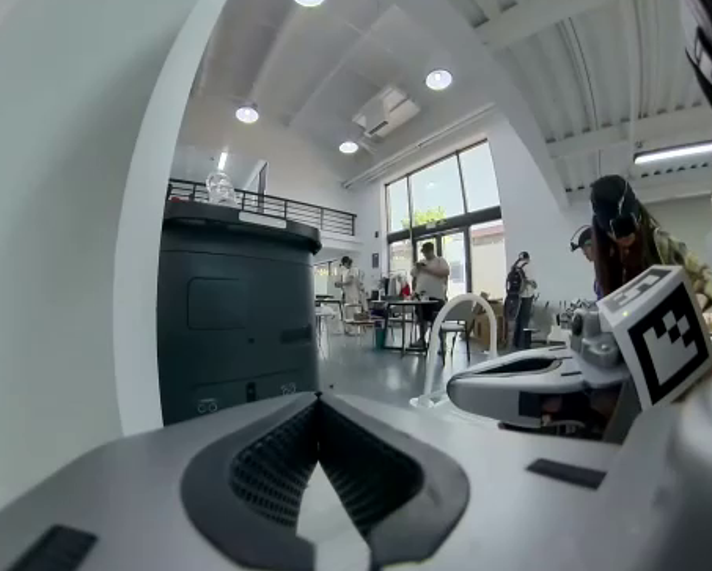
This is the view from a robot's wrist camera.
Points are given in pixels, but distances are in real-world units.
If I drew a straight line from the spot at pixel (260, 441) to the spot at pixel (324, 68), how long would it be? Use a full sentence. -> The spot at pixel (324, 68) lies at a distance from the spot at pixel (260, 441) of about 5.75 metres.
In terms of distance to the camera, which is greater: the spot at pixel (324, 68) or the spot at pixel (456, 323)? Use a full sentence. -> Seen from the camera, of the spot at pixel (324, 68) and the spot at pixel (456, 323) the further one is the spot at pixel (324, 68).
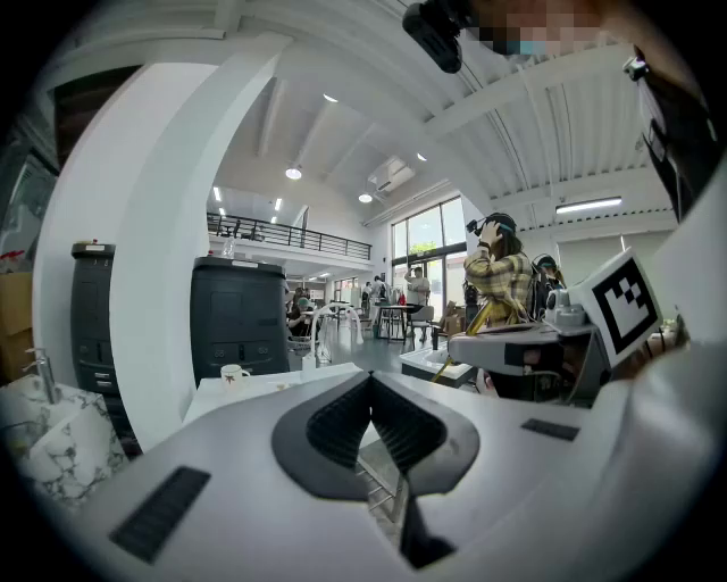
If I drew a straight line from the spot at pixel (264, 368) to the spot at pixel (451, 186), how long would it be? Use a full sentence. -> The spot at pixel (451, 186) lies at a distance from the spot at pixel (264, 368) of about 6.13 metres.
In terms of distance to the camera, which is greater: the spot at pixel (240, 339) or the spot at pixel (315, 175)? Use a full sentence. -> Seen from the camera, of the spot at pixel (240, 339) and the spot at pixel (315, 175) the further one is the spot at pixel (315, 175).
